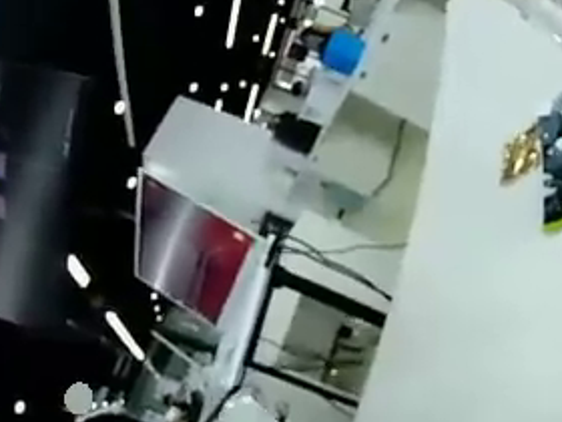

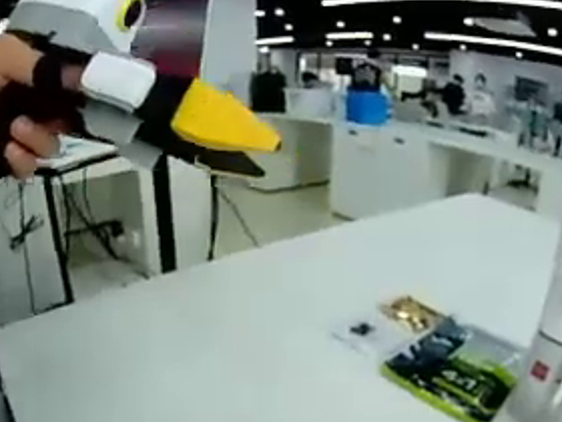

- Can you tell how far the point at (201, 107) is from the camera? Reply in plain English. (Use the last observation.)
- Looks like 0.18 m.
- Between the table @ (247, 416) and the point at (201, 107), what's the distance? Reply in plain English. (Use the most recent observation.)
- Somewhere around 0.23 m.
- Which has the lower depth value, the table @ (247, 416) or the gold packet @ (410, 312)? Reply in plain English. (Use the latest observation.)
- the table
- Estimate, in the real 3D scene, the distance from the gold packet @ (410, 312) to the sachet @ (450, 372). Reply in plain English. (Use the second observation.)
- My estimate is 0.12 m.
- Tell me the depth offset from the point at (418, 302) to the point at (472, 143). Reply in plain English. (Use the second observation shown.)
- About 2.28 m further away.
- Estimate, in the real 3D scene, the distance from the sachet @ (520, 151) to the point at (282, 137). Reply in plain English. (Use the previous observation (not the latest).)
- Approximately 3.55 m.
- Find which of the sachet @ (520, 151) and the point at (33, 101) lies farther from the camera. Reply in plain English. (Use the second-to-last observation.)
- The point at (33, 101), it's more distant.
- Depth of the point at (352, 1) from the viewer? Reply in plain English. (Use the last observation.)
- About 5.12 m.
